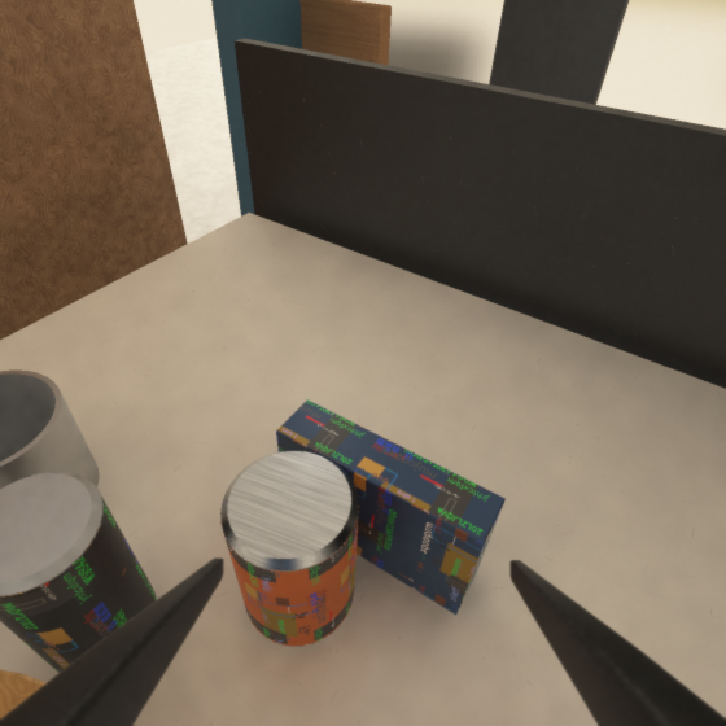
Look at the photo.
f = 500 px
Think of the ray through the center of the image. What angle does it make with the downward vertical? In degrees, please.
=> 48°
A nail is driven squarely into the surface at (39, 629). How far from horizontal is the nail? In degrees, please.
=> 0°
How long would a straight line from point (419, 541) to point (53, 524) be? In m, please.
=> 0.20 m
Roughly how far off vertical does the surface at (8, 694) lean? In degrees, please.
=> 32°
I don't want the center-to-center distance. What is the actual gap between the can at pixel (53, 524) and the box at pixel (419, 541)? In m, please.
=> 0.10 m
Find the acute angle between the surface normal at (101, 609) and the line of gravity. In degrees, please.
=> 90°
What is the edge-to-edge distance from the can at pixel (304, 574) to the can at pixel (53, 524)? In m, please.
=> 0.06 m
